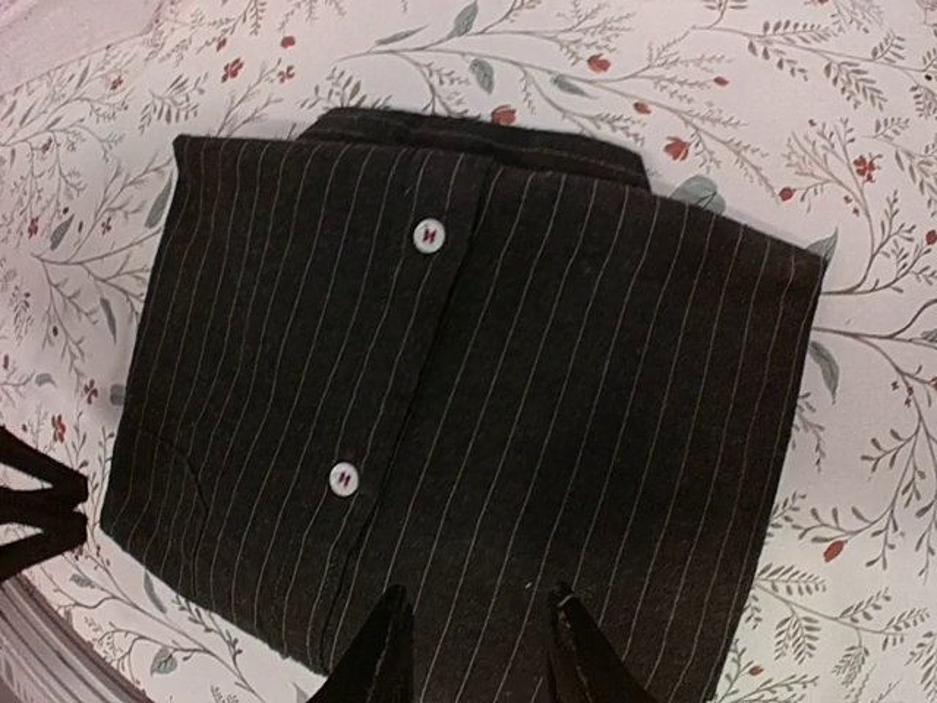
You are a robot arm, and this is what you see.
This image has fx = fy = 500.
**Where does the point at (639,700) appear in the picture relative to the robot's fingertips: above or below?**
The point at (639,700) appears below the robot's fingertips in the picture.

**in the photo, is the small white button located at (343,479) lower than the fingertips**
No.

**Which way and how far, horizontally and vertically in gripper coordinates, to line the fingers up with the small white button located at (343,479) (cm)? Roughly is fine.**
In the end effector's frame, pointing the fingers straight at the small white button located at (343,479) calls for a shift of 5 cm left and 3 cm down.

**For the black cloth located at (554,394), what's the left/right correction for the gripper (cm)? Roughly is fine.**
That's 3 cm right.

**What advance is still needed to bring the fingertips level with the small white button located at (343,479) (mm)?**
The small white button located at (343,479) is 74 mm ahead.

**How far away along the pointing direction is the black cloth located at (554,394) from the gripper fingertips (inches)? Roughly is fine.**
About 3 in along the axis.

